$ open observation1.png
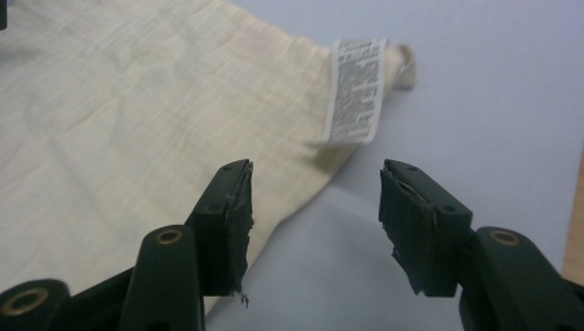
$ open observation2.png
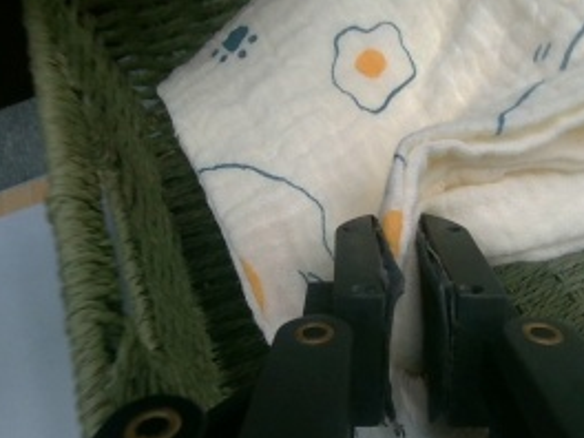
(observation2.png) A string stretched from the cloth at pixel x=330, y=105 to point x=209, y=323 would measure 12 cm.
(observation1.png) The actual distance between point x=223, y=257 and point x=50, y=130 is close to 17 cm.
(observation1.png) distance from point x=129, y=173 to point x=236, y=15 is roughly 13 cm
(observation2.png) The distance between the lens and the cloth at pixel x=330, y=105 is 17 cm.
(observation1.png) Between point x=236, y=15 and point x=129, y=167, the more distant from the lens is point x=236, y=15.
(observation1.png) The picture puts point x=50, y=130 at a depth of 18 cm.
